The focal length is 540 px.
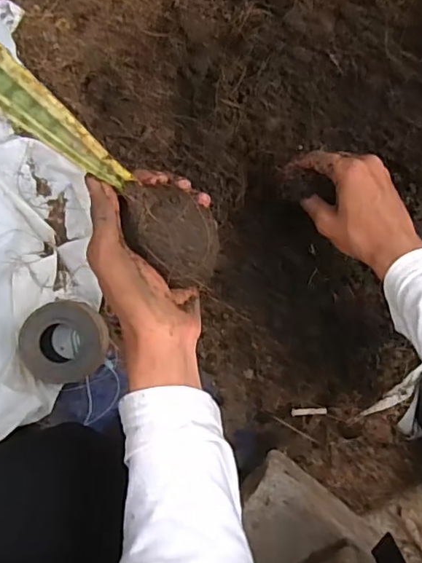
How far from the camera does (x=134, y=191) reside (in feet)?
1.244

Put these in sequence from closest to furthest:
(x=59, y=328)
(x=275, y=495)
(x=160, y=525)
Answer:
(x=160, y=525) < (x=275, y=495) < (x=59, y=328)

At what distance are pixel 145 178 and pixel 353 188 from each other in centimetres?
18.3

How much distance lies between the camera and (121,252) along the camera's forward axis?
1.205 feet

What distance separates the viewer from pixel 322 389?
585 mm

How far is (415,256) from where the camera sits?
1.424 feet

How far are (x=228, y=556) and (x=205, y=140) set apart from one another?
37.5 cm

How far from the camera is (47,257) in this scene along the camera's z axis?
0.610 meters

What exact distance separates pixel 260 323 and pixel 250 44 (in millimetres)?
283

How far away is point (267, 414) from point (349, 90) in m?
0.373

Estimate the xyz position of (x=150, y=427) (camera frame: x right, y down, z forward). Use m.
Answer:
(-0.039, 0.098, 0.364)

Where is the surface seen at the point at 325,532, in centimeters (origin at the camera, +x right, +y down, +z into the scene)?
(11.8, 25.7, 53.9)

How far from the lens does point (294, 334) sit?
0.556 meters

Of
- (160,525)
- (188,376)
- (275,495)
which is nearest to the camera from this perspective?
(160,525)

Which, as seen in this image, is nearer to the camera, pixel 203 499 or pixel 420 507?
pixel 203 499

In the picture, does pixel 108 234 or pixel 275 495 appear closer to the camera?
pixel 108 234

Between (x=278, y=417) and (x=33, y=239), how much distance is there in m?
0.339

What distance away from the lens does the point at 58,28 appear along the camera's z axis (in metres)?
0.594

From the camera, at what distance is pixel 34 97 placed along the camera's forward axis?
334 mm

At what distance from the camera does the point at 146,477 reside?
354mm

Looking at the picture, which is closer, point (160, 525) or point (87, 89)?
point (160, 525)

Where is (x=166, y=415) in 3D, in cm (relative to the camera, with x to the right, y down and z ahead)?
(-2.9, 9.0, 36.5)

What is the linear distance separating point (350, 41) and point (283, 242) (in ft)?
0.711
